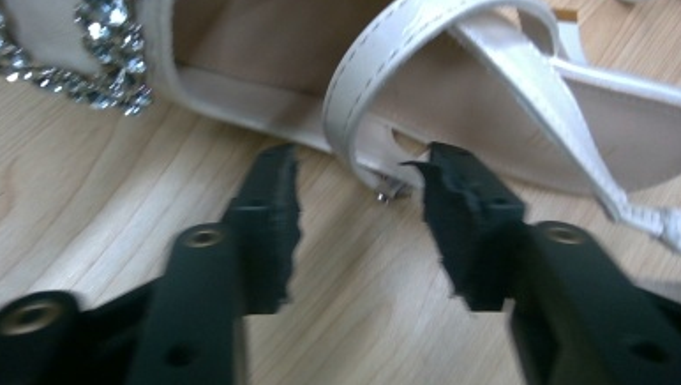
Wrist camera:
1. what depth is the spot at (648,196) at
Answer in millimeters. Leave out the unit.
153
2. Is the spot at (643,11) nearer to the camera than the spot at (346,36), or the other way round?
spot at (346,36)
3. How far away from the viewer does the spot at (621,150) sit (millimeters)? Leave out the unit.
127
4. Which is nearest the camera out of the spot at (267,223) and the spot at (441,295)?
spot at (267,223)
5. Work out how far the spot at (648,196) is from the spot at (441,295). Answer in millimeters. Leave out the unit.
95
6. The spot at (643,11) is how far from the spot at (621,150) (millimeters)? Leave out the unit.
94
